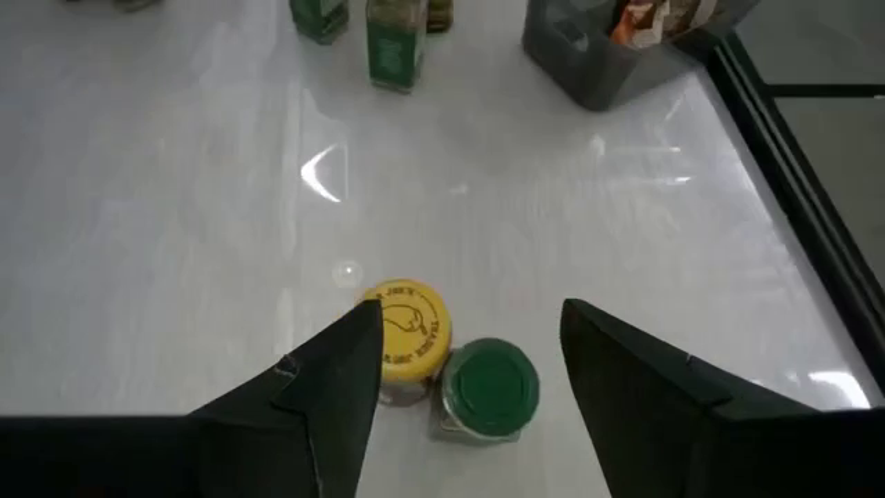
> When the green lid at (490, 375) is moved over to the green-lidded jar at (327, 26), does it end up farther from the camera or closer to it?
farther
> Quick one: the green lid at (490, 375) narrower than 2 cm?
nope
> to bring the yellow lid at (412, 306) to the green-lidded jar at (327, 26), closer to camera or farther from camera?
farther
